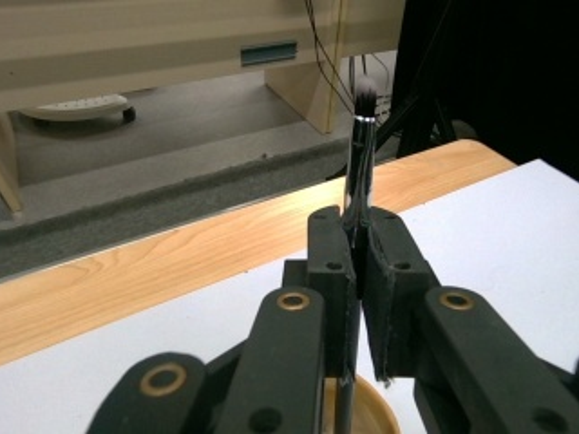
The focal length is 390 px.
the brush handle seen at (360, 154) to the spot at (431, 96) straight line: 4.6 ft
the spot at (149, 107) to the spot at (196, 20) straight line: 2.4 ft
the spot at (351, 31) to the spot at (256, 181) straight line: 2.2 ft
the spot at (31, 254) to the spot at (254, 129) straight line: 3.1 ft
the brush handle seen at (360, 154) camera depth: 0.3 ft
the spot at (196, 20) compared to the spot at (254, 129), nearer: the spot at (196, 20)
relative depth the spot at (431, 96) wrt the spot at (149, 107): -1.6 ft
